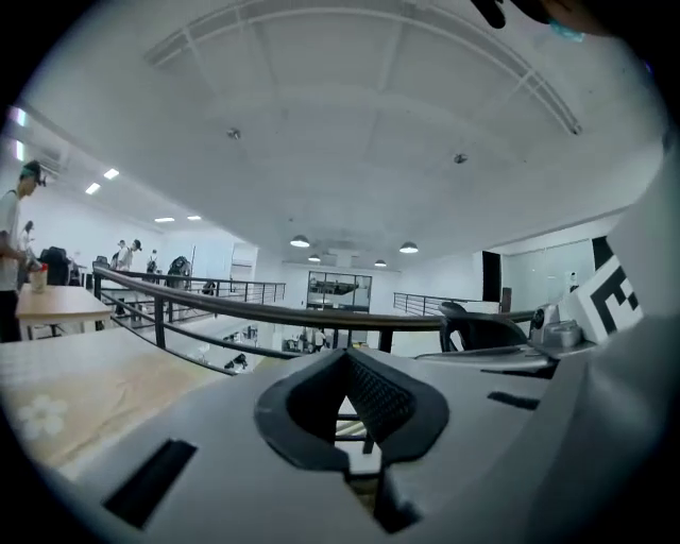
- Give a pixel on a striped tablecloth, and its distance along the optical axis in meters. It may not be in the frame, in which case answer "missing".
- missing
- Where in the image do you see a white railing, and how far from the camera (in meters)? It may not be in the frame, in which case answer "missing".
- missing
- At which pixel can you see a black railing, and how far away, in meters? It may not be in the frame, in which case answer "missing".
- <214, 303>, 0.70 m
